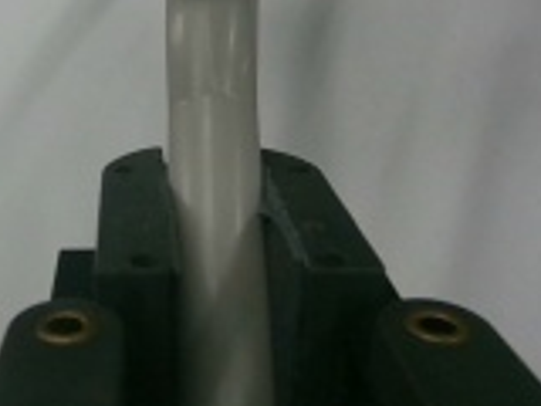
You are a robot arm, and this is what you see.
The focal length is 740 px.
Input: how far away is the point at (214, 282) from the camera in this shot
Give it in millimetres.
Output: 89 millimetres.
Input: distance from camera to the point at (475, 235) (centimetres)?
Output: 26.4 centimetres.
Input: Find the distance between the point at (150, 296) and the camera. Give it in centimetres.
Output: 7.7 centimetres.
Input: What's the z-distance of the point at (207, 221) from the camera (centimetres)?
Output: 9.2 centimetres.
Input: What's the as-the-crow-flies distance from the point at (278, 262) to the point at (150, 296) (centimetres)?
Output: 1.7 centimetres.
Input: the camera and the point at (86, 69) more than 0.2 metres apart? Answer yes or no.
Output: Yes.
